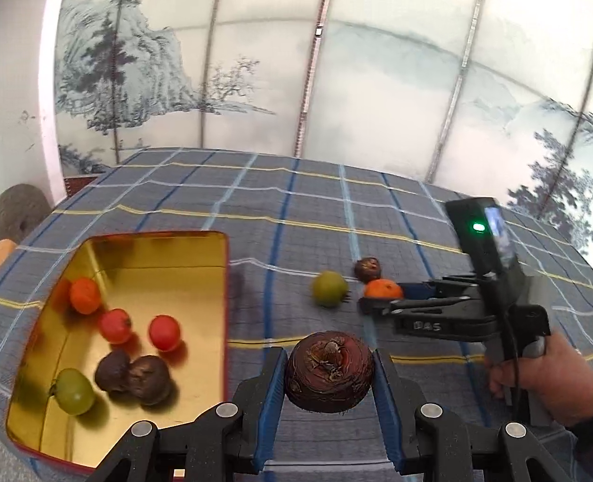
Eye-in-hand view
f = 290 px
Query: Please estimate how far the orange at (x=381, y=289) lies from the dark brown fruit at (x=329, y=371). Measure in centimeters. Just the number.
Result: 19.5
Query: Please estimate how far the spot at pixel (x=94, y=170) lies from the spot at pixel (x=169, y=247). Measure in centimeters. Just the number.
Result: 145.2
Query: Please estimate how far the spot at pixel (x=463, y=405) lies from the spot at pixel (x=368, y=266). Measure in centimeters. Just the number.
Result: 18.5
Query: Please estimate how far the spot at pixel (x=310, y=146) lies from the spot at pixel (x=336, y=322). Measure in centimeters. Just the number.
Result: 82.5
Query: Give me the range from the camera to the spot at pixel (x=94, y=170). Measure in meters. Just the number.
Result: 1.282
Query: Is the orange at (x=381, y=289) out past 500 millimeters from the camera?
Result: No
